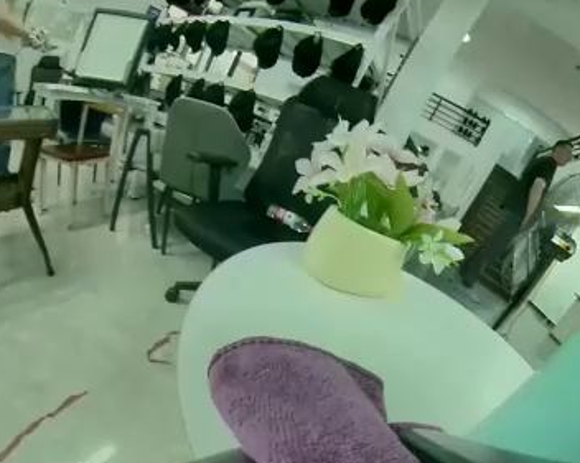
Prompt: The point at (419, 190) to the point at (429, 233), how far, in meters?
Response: Approx. 0.055 meters.

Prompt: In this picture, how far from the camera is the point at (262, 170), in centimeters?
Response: Approx. 126.1 centimeters.

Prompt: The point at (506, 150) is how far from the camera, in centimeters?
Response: Approx. 533.1 centimeters.

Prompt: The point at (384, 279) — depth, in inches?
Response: Approx. 11.5 inches.

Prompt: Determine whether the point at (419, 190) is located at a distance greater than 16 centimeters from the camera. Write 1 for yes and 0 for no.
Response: 1

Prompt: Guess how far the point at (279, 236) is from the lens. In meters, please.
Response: Approx. 1.023 meters.

